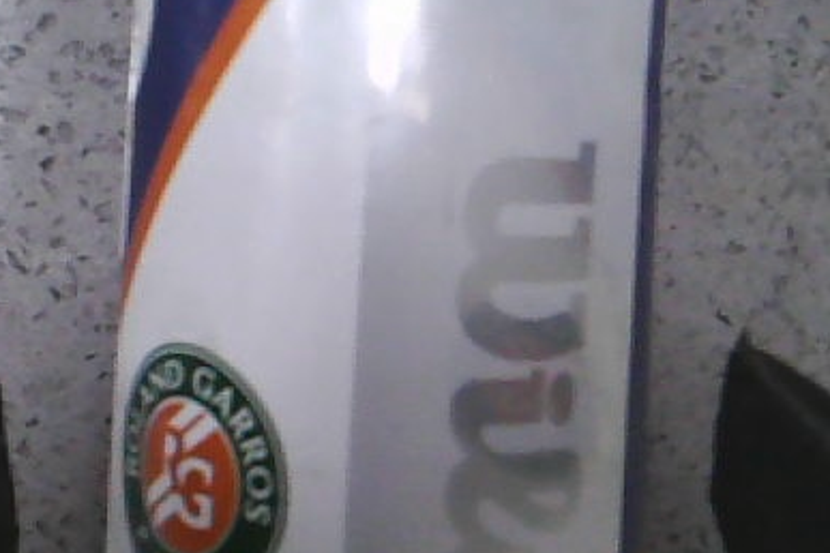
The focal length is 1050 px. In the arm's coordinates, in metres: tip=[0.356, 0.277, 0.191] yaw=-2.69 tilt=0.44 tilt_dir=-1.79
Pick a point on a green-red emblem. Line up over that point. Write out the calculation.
Green-red emblem: pixel (204, 479)
Going straight down, the gripper lands at: (372, 442)
Offset right in the image ≈ -0.020 m
Offset up in the image ≈ 0.002 m
Image right, in the arm's axes = (cos(yaw), sin(yaw)) = (cos(-2.69), sin(-2.69)) = (-0.900, -0.436)
Image up, in the arm's axes = (-sin(yaw), cos(yaw)) = (0.436, -0.900)
Move = offset right * image right + offset up * image up = -0.020 * (-0.900, -0.436) + 0.002 * (0.436, -0.900) = (0.019, 0.007) m
Target = tip + move = (0.356, 0.277) + (0.019, 0.007) = (0.375, 0.284) m
Length of the move = sqrt(0.019^2 + 0.007^2) = 0.02025 m
Lined up already (within 0.02 m)? 0.02025 >= 0.02, so no
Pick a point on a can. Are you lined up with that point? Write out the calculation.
Can: pixel (393, 91)
Going straight down, the gripper lands at: (372, 442)
Offset right in the image ≈ -0.004 m
Offset up in the image ≈ 0.038 m
Image right, in the arm's axes = (cos(yaw), sin(yaw)) = (cos(-2.69), sin(-2.69)) = (-0.900, -0.436)
Image up, in the arm's axes = (-sin(yaw), cos(yaw)) = (0.436, -0.900)
Move = offset right * image right + offset up * image up = -0.004 * (-0.900, -0.436) + 0.038 * (0.436, -0.900) = (0.020, -0.032) m
Target = tip + move = (0.356, 0.277) + (0.020, -0.032) = (0.376, 0.245) m
Length of the move = sqrt(0.020^2 + (-0.032)^2) = 0.038 m
Lined up (within 0.02 m)? 0.038 >= 0.02, so no
